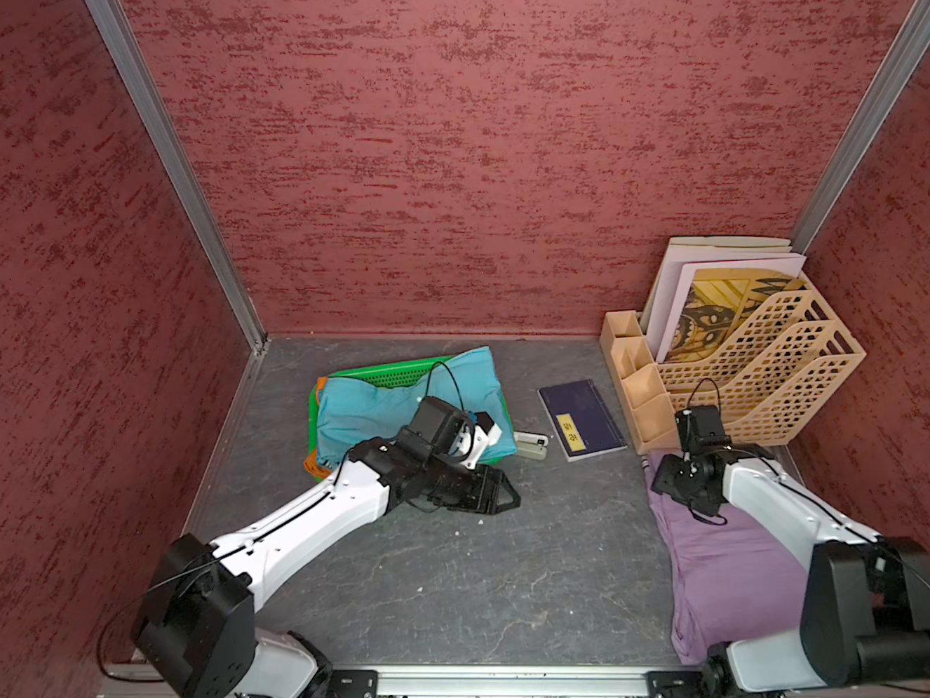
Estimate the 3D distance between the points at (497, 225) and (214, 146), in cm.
53.5
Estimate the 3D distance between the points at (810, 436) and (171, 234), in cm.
129.6
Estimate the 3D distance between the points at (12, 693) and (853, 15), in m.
1.461
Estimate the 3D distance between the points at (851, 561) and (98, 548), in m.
0.946
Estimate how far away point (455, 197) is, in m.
0.978
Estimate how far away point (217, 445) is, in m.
1.096
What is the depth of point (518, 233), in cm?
104.2
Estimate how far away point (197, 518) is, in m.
0.981
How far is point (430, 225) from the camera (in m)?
1.029
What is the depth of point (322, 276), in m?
1.131
